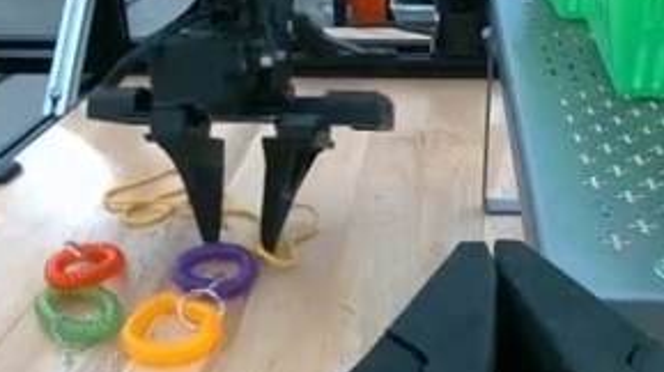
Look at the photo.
**Depth-wise, which is further back, the surface at 524,164 or the surface at 612,292?**
The surface at 524,164

**Depth-wise, which is further back, the surface at 166,182 or the surface at 207,161?**
The surface at 166,182

**Depth-wise, which is further back, the surface at 398,297 or the surface at 44,235?**
The surface at 44,235

**Looking at this photo, what's the depth of the surface at 12,285 in millimeters? No need to be exact.**
451 millimeters

**Estimate, in the real 3D scene, the distance from the surface at 12,285 to the surface at 612,292. Answer in millimeters. No need to be exact.**
381 millimeters

**If you stretched a string from the surface at 524,164 straight to the surface at 166,182, how long would it be in millimeters? No need to be exact.**
383 millimeters

